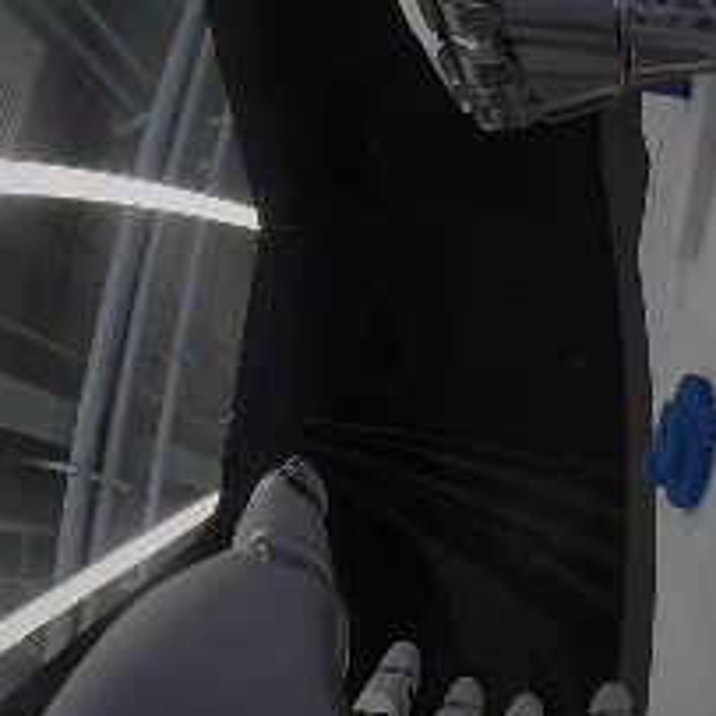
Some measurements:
What is the depth separation between the spot at pixel (682, 664) and the spot at pixel (675, 202), the farther of the two?
[A] 3.6 centimeters
[B] 5.9 centimeters
-> B
What distance is the spot at pixel (671, 477) from the camera at?
[A] 14.6 centimeters
[B] 21.0 centimeters
-> B
The spot at pixel (664, 650) is how far from the camera?
[A] 11.9 centimeters
[B] 6.8 centimeters
[C] 20.5 centimeters
-> C
